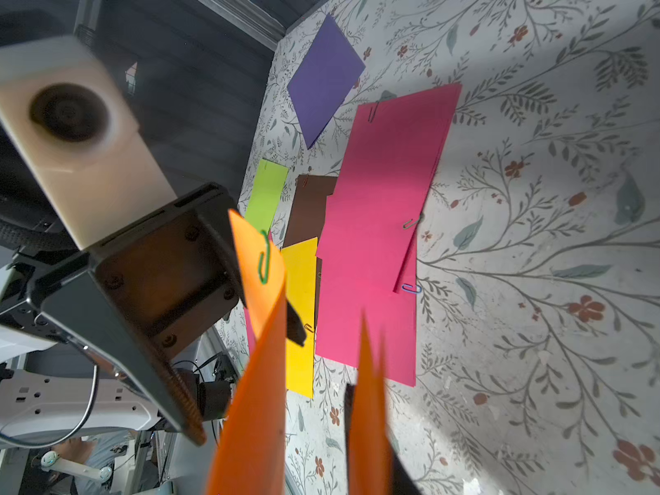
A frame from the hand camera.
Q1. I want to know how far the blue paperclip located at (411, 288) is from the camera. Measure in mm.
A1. about 281 millimeters

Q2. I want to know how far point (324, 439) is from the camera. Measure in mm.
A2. about 341 millimeters

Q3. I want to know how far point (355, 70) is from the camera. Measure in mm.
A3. about 415 millimeters

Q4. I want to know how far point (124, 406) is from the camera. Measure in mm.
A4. about 400 millimeters

